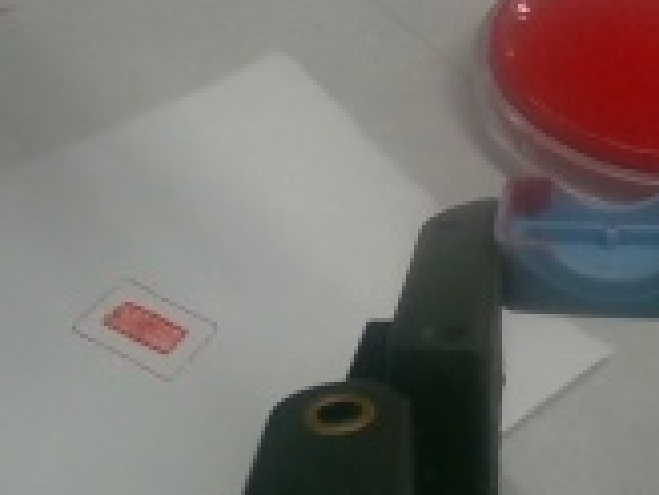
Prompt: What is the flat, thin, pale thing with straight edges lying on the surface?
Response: It is a sheet of paper.

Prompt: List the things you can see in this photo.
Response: Paper, round red container, blue object, dark gripper

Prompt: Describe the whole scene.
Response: A sheet of white paper with a small red rectangular mark lies on a light grey surface. A round, clear-sided container with a red top or contents is at the upper right, next to a blue, partly clear object. Dark gripper parts reach in from the bottom of the view.

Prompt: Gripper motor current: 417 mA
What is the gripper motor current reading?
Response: The gripper motor current is 417 mA.

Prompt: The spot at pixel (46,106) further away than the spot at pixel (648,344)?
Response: Yes.

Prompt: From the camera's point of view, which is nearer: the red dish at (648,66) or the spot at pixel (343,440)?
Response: spot at pixel (343,440)

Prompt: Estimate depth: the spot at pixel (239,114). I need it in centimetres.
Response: 19.9

